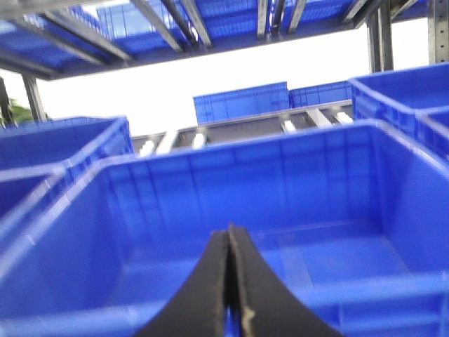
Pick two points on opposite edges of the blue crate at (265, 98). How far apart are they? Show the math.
Actual size ≈ 39.6 cm
Opposite edges: (196, 110), (287, 95)
Size in the image = √((287 − 196)² + (110 − 95)²) = 92 px
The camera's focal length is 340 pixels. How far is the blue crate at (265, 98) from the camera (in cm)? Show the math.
Depth = focal length × actual size / size in the image = 340 × 39.6 / 92 = 146.3 cm
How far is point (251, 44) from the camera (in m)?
1.93
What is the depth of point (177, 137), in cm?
113.3
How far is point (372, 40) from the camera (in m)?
1.83
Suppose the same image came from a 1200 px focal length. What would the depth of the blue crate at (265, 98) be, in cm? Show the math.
Depth = focal length × actual size / size in the image = 1200 × 39.6 / 92 = 516.5 cm
